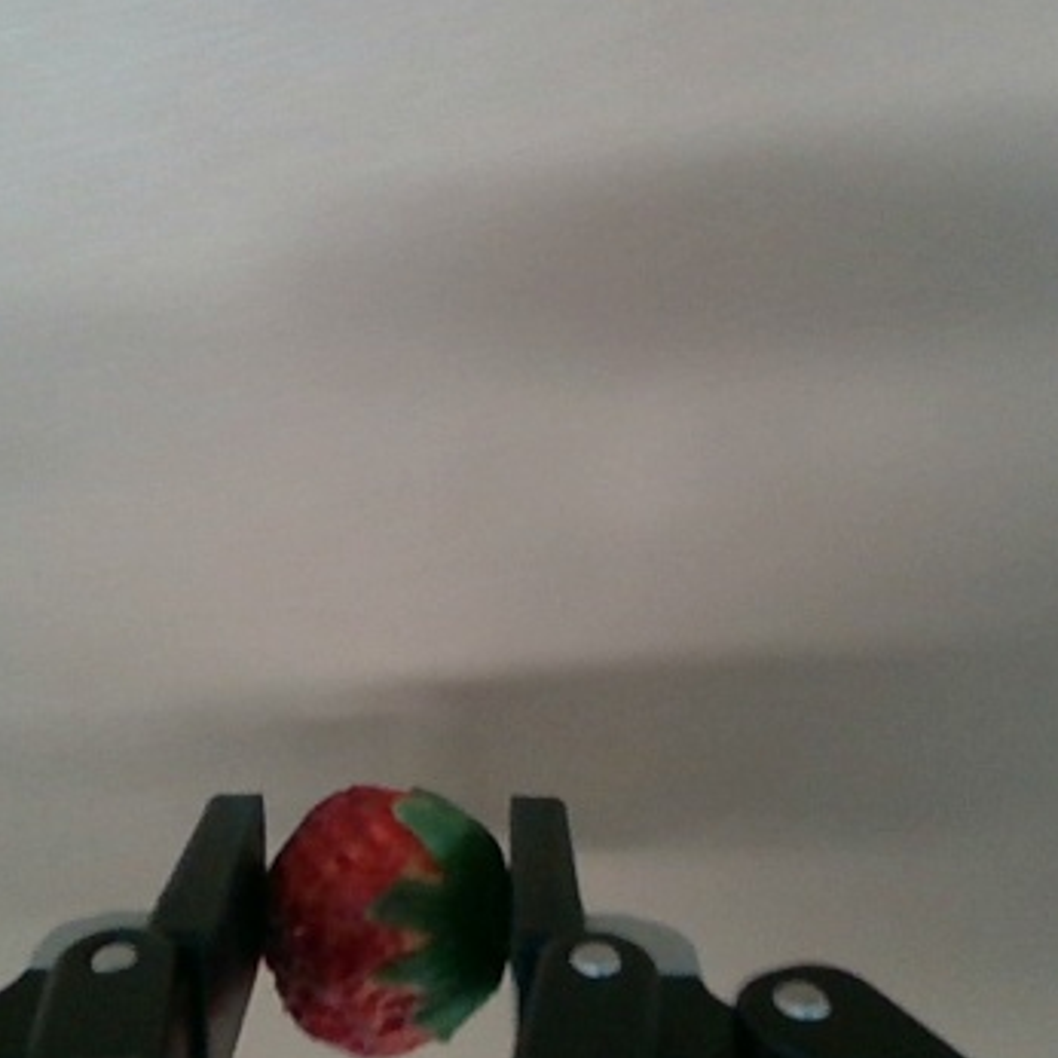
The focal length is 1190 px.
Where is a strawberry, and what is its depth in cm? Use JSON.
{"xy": [389, 882], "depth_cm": 13.4}
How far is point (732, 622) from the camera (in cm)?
18.8
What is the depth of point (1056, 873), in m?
0.193
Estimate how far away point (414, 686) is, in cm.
19.6
